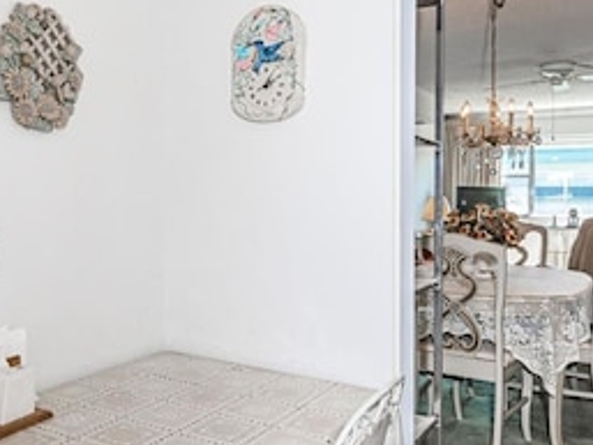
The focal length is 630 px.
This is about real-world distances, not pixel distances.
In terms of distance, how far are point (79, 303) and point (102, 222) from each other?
0.80ft

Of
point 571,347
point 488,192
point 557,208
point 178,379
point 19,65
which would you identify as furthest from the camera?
point 557,208

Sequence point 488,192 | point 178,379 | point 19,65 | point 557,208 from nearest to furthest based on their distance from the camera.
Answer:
point 19,65 < point 178,379 < point 488,192 < point 557,208

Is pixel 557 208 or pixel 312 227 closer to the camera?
pixel 312 227

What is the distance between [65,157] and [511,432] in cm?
294

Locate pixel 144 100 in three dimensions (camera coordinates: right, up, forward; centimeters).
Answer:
(-49, 39, 193)

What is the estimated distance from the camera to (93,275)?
1734 mm

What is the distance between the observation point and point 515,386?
174 inches

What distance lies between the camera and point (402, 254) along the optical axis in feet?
5.49

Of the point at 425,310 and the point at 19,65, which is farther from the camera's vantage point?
the point at 425,310

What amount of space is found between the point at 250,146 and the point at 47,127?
597 millimetres

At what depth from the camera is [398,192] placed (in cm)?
168

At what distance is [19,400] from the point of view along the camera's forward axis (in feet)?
4.23

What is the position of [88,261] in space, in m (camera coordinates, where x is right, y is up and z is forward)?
(-0.60, -0.11, 1.72)

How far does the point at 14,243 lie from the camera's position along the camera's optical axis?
148 cm

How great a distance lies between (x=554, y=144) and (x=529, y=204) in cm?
89

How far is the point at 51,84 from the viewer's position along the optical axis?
155 cm

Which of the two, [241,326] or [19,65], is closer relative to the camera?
[19,65]

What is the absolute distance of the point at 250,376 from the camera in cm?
178

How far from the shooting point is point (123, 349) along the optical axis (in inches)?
72.7

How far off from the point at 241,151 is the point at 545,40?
3859 millimetres

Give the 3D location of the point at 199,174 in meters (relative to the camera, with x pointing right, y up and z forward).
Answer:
(-0.32, 0.15, 1.95)

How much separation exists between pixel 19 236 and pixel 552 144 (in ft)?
29.3
